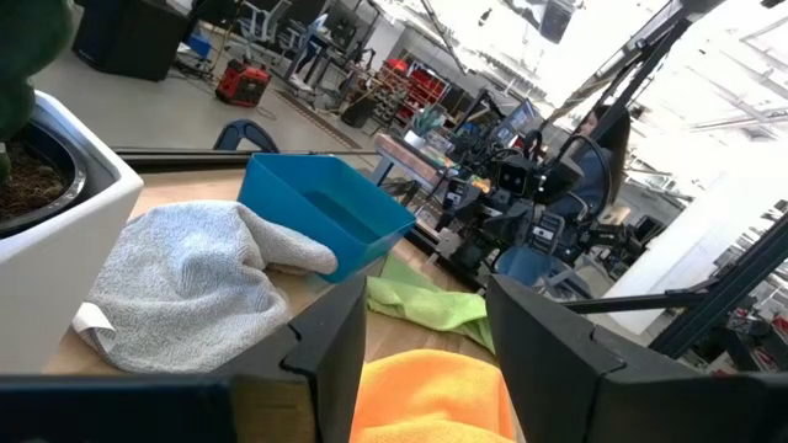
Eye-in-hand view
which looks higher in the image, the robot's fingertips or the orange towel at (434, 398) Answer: the robot's fingertips
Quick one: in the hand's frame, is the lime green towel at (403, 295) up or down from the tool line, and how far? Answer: down 211 mm
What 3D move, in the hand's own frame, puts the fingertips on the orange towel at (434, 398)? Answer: right 20 mm, down 194 mm, forward 167 mm
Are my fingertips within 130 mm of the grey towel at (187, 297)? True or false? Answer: false
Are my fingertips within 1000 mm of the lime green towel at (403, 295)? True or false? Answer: true
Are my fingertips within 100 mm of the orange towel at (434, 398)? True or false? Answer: false
